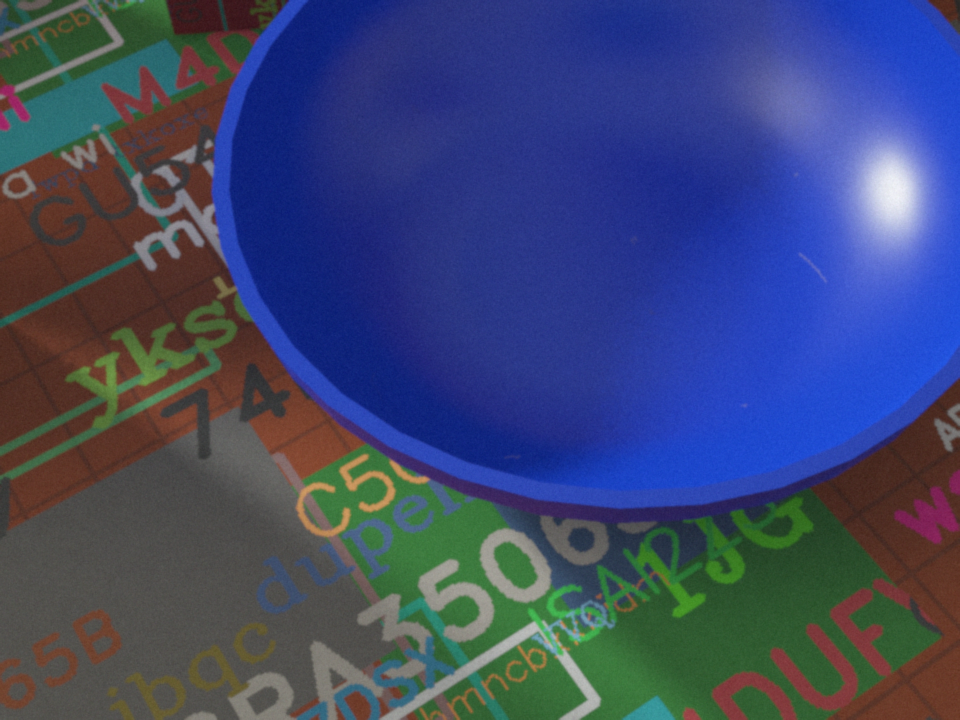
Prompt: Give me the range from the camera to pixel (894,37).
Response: About 280mm.

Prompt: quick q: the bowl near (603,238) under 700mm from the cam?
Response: Yes.

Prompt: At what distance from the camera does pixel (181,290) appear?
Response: It's roughly 288mm from the lens.

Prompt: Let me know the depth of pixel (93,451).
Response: Close to 268mm.

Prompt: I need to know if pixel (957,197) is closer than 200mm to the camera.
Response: No.

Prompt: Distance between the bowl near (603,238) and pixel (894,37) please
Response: approx 69mm

